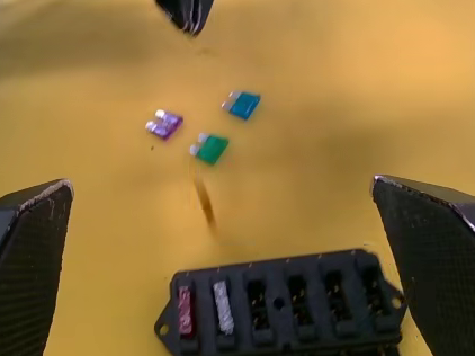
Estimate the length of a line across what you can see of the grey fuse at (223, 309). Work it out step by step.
Real size ≈ 2.1 cm
Edge pixels: (219, 280), (228, 335)
Size in pixels = √((228 - 219)² + (335 - 280)²) = 56 px
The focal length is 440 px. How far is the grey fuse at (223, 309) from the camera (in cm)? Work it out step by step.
Depth = focal length · real size / size in pixels = 440 · 2.1 / 56 = 16.5 cm
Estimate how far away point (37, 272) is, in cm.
8.1
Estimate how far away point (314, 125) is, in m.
0.249
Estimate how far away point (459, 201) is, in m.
0.078
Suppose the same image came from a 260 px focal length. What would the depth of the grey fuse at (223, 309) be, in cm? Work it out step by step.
Depth = focal length · real size / size in pixels = 260 · 2.1 / 56 = 9.8 cm
